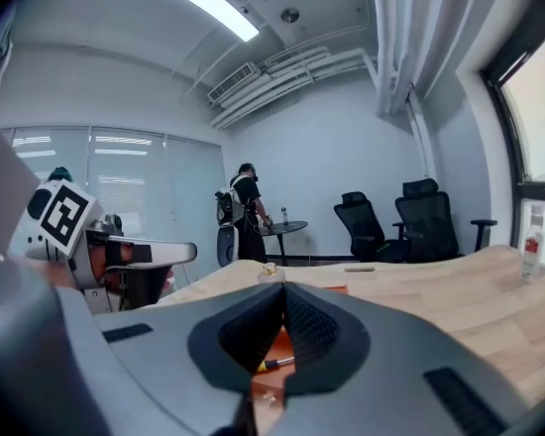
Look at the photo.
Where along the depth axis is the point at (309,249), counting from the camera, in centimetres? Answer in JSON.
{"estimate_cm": 228.1}

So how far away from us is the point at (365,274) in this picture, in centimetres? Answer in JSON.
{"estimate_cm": 47.0}

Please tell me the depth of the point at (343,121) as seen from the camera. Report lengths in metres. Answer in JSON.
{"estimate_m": 1.690}

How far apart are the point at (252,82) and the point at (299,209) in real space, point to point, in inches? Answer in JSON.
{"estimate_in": 79.7}

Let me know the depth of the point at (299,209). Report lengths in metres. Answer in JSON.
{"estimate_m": 2.261}

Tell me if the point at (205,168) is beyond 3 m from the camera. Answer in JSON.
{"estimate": false}

